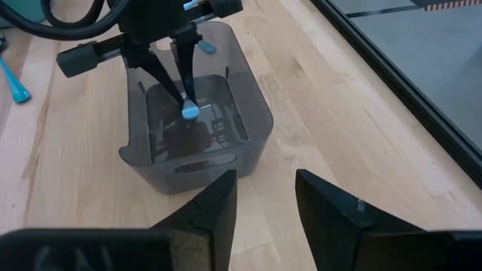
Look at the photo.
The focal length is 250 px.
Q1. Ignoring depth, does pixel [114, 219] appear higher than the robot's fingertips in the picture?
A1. No.

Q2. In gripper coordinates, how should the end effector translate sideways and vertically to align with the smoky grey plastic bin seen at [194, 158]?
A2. It's 51 millimetres to the left and 34 millimetres down in the gripper's frame.

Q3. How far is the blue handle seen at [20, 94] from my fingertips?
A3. Close to 392 millimetres.

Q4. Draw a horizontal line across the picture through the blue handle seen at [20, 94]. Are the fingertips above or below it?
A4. In the picture, the fingertips are below the blue handle seen at [20, 94].

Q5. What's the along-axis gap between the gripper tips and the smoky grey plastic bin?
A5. Around 92 millimetres forward.

